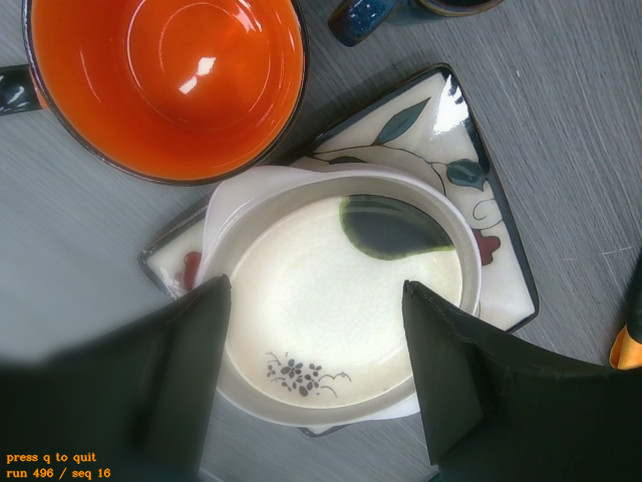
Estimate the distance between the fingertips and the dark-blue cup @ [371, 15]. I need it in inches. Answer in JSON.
{"estimate_in": 4.1}

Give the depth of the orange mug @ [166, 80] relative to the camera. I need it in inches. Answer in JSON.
{"estimate_in": 7.8}

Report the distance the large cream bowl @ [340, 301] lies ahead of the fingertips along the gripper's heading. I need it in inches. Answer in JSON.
{"estimate_in": 1.9}

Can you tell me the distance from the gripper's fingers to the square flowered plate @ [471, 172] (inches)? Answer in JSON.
{"estimate_in": 5.7}

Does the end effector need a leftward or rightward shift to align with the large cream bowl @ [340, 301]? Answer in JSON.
{"estimate": "right"}

